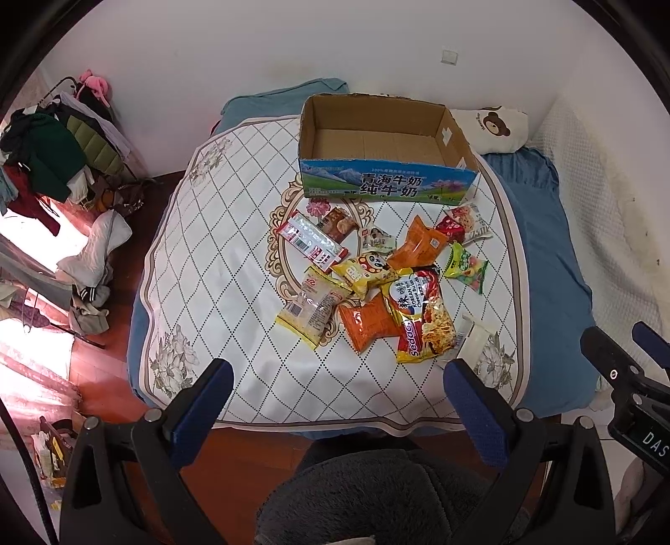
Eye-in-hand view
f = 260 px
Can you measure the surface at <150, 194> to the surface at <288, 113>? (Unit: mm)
About 1308 mm, straight-line.
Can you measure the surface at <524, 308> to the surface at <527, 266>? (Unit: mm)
About 91 mm, straight-line.
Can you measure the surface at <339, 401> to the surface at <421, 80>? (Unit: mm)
About 1361 mm, straight-line.
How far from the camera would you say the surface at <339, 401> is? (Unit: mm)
The depth is 357 mm.
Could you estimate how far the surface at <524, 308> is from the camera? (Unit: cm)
Around 39.4 cm.
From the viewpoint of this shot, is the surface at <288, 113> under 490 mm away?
no
